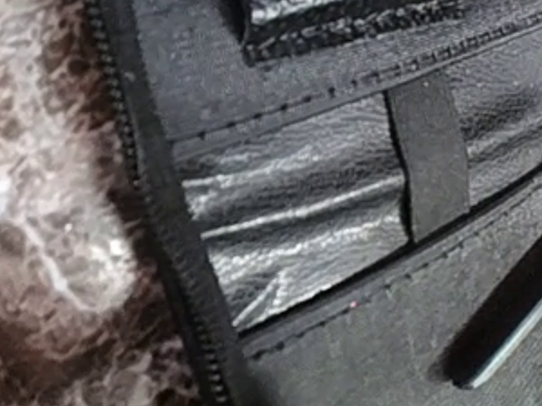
Distance between the spot at <288, 165> and the spot at <6, 345> please
Measure in cm.
Answer: 5.6 cm.
Depth-wise, the spot at <374, 313> or the spot at <6, 345>: which comes first?
Answer: The spot at <6, 345>.
What's the spatial distance between the spot at <242, 33> and the spot at <302, 76>, in cm?
Answer: 1.3 cm.
I need to know if the spot at <396, 165> is closer than 5 cm to the camera.
Answer: No.
